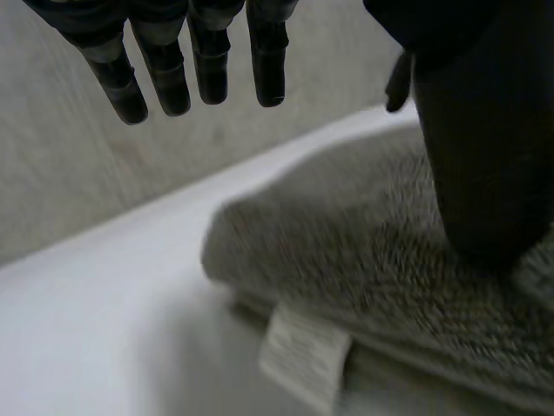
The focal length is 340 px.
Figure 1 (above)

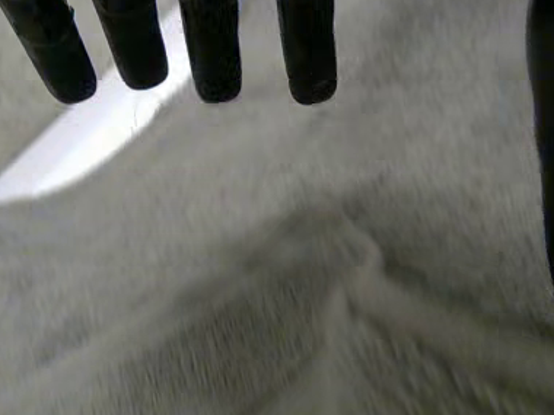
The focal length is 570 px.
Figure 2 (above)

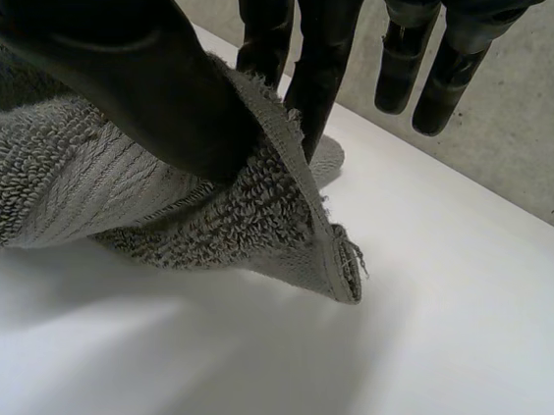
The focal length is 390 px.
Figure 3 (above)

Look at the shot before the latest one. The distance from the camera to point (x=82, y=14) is 705 mm.
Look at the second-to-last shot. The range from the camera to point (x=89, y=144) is 569 mm.
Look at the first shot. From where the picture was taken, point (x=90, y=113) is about 576 mm away.
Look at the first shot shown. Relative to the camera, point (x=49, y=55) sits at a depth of 537 mm.
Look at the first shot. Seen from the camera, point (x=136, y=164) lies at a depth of 624 mm.
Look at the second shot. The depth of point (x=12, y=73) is 648 mm.
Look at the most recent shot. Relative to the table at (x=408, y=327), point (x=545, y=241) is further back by 191 mm.
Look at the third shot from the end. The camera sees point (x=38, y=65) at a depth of 532 mm.
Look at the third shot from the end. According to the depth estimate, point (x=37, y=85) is 533 mm from the camera.
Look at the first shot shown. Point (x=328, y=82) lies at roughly 831 mm from the camera.
